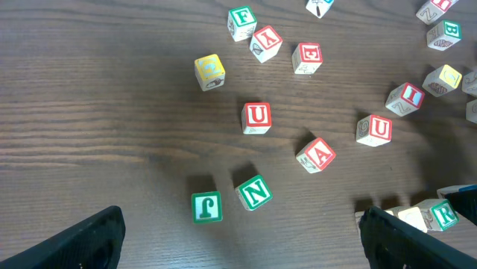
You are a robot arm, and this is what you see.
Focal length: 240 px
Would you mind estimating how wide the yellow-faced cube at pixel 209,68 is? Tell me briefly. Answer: The real width of the yellow-faced cube at pixel 209,68 is roughly 3.4 cm.
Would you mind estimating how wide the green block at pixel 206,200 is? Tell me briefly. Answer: The real width of the green block at pixel 206,200 is roughly 2.9 cm.
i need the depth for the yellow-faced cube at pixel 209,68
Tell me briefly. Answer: The distance from the camera to the yellow-faced cube at pixel 209,68 is 29.6 cm.
